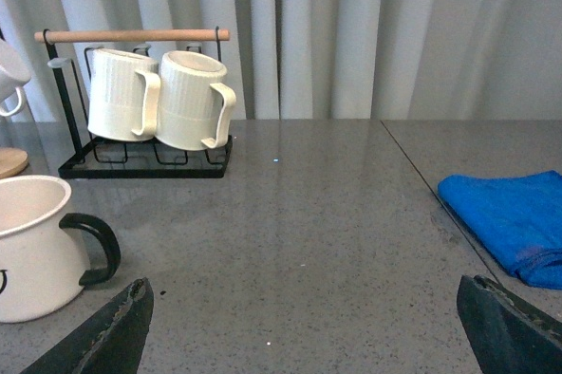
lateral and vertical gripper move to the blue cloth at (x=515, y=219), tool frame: Right 0.242 m / down 0.134 m.
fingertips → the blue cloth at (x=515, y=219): 0.366 m.
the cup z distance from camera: 0.258 m.
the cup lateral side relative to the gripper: Left.
